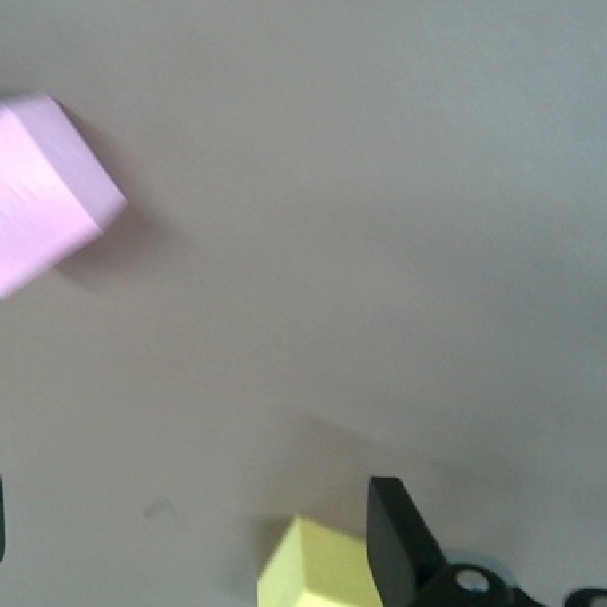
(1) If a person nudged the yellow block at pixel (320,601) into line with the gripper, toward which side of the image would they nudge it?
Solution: Left.
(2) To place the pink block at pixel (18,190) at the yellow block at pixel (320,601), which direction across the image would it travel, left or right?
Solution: Right.
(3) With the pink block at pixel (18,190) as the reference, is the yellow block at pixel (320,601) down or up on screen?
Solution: Down.
